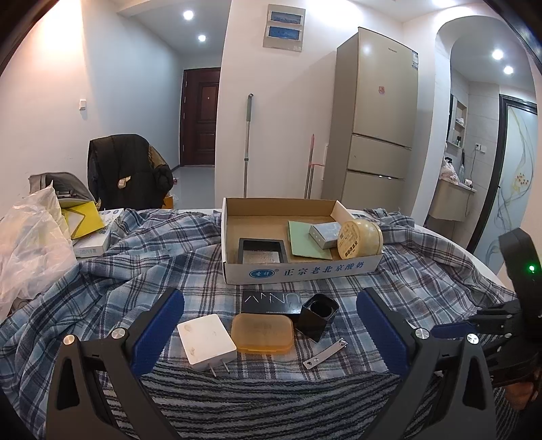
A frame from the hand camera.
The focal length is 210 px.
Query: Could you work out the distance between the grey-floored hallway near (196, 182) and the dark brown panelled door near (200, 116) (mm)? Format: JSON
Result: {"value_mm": 1678}
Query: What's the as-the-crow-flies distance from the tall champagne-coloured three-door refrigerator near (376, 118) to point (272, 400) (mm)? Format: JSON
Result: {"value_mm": 1465}
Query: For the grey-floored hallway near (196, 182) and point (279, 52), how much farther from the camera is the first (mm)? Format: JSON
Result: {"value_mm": 1811}
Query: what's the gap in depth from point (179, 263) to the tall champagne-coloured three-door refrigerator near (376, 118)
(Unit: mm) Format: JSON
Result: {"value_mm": 823}
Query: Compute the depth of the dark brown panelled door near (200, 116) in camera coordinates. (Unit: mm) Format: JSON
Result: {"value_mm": 3616}
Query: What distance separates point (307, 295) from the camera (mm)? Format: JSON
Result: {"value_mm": 257}
